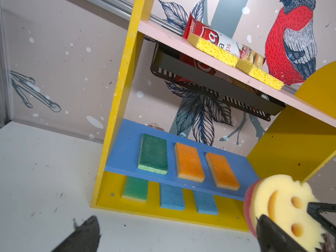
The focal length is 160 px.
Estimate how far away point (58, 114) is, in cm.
56.5
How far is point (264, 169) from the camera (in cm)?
54.7
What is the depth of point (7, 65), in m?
0.47
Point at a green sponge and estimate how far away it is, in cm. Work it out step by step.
Pixel: (135, 189)
Edges: (124, 186), (148, 192)
Size in the image = √((148 - 124)² + (192 - 186)²) = 25 px
Real size ≈ 6.8 cm
Distance from the camera = focal length · real size / size in the image = 160 · 6.8 / 25 = 43.5 cm
